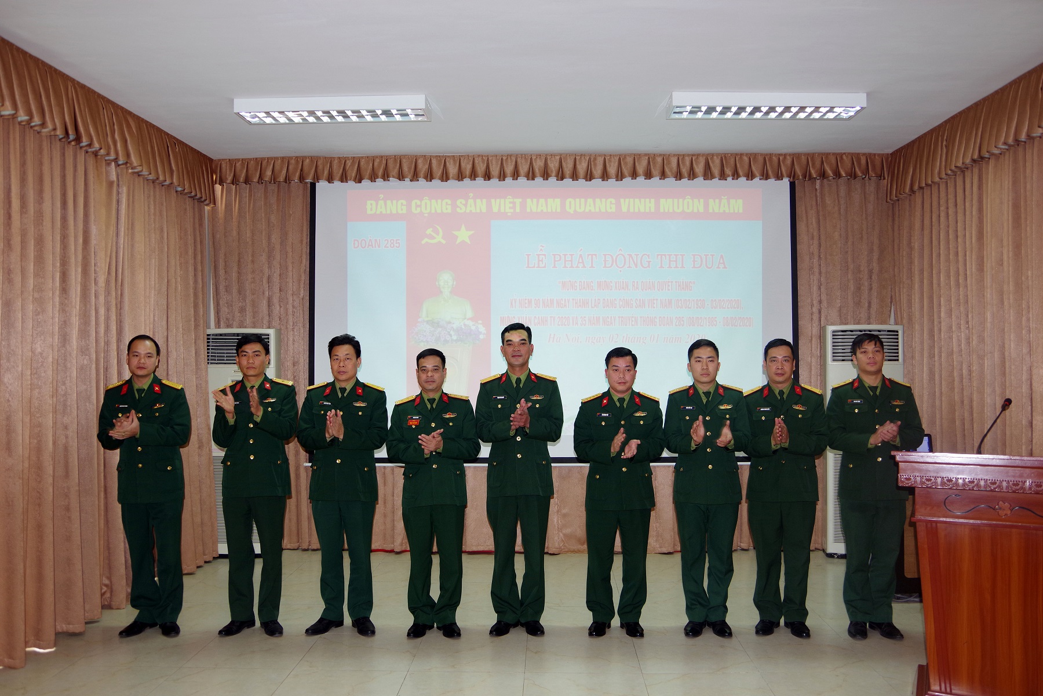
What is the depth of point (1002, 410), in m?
4.08
